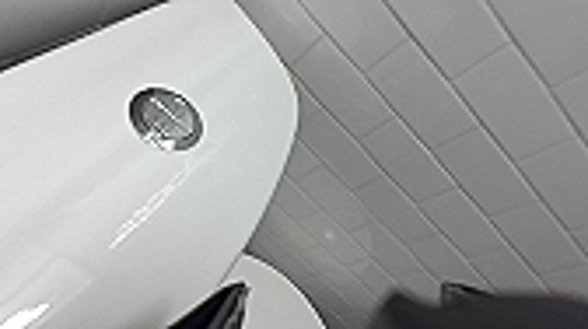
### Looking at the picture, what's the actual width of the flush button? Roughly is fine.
6 cm

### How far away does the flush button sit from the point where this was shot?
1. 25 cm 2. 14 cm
1

